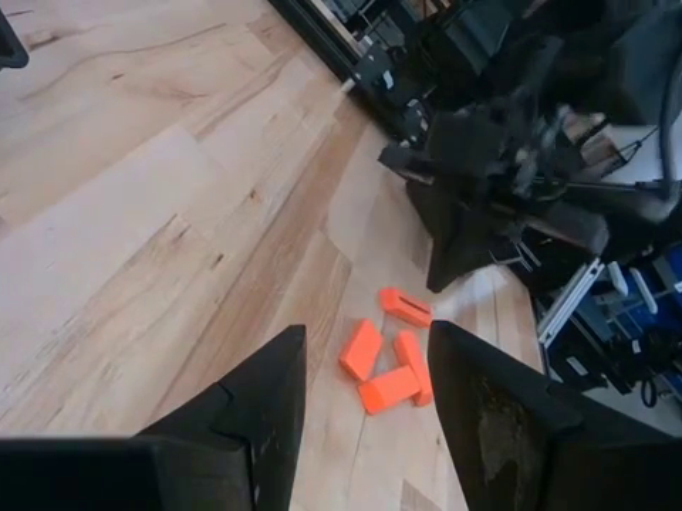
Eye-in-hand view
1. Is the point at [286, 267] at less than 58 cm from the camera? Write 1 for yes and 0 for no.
1
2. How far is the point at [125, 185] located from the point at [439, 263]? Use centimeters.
23.5 cm
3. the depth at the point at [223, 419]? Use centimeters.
6.1 cm
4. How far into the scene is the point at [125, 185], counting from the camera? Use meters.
0.261 m
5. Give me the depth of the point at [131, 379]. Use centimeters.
20.7 cm
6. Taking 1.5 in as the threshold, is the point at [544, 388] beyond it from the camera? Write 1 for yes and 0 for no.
1
